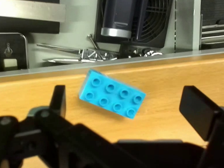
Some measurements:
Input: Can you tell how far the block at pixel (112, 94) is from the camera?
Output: Its depth is about 22.5 cm.
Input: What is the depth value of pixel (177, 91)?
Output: I'd say 25.7 cm.
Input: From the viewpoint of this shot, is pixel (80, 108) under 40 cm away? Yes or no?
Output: yes
